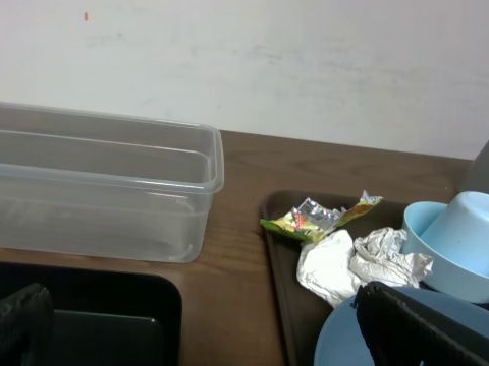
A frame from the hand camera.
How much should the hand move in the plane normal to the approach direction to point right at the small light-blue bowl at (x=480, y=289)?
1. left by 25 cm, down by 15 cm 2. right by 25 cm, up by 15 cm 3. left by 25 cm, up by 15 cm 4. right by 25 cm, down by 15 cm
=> 4
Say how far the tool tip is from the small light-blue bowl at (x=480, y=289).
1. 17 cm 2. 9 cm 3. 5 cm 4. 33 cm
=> 4
